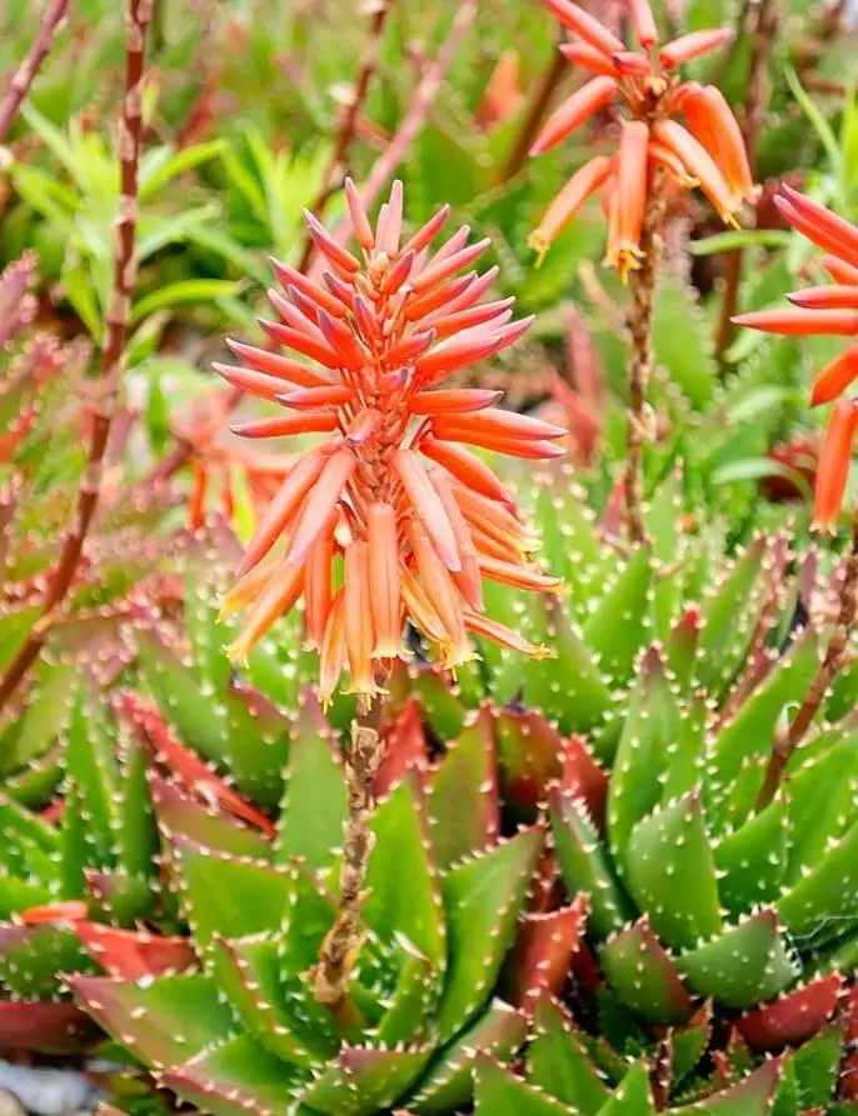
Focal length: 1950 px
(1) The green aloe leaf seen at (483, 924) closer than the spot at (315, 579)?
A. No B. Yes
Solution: A
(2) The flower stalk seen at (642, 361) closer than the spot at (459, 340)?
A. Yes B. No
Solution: B
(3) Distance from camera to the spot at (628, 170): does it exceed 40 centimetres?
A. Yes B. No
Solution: A
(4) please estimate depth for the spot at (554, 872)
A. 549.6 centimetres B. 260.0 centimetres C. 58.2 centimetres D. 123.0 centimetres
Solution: C
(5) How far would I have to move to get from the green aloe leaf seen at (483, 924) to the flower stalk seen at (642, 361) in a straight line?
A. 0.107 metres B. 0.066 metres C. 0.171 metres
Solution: C
